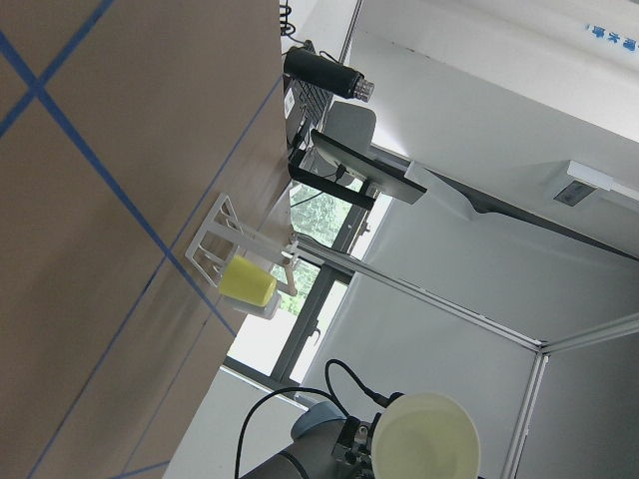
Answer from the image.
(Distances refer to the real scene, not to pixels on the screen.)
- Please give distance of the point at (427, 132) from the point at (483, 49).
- About 60 cm
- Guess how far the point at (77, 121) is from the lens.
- About 43 cm
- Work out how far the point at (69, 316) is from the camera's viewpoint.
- About 56 cm
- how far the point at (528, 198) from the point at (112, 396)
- About 283 cm
